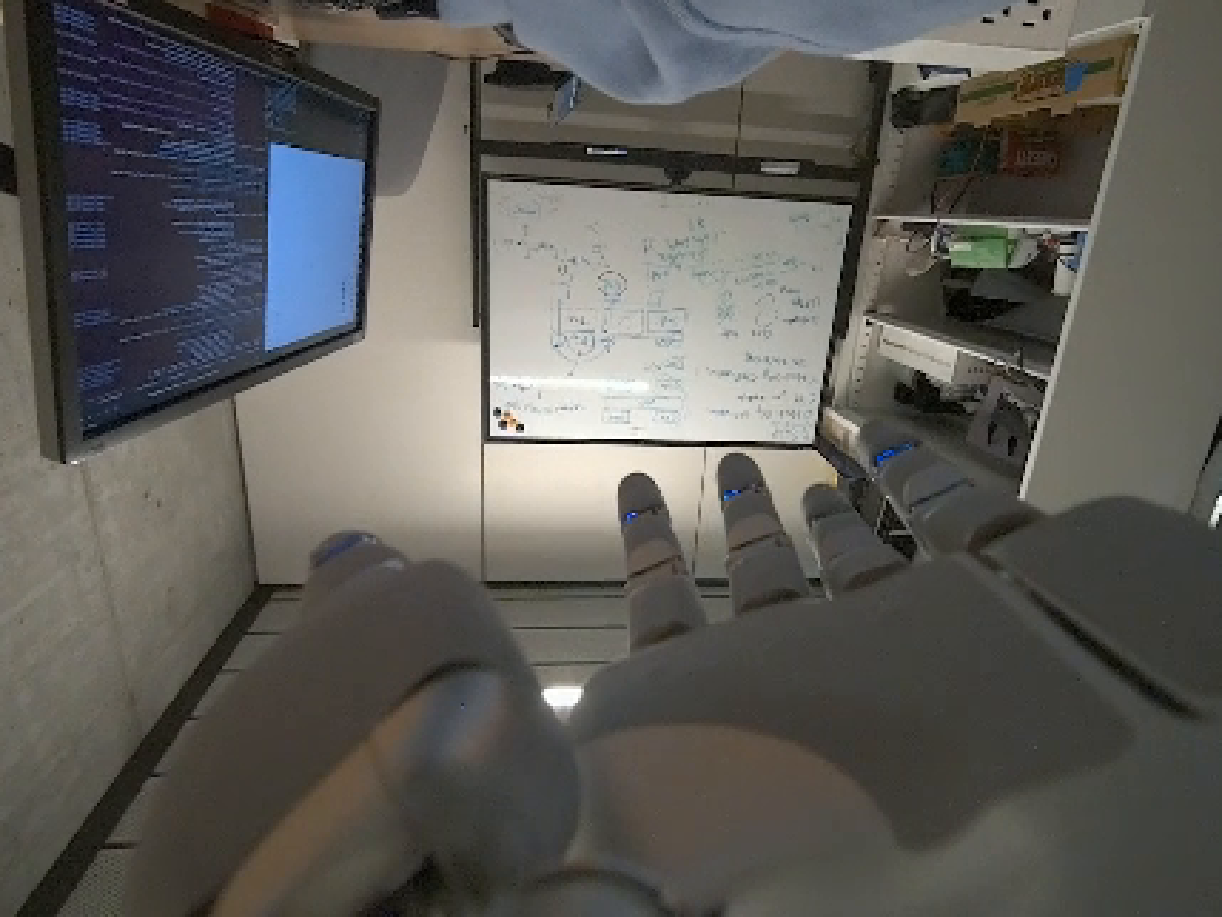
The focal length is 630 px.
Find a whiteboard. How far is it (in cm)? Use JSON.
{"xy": [656, 291], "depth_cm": 203.5}
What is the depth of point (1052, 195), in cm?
189.2
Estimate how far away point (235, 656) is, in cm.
214.7
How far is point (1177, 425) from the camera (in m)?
1.479
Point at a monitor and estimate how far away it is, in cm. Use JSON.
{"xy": [195, 149], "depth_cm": 64.3}
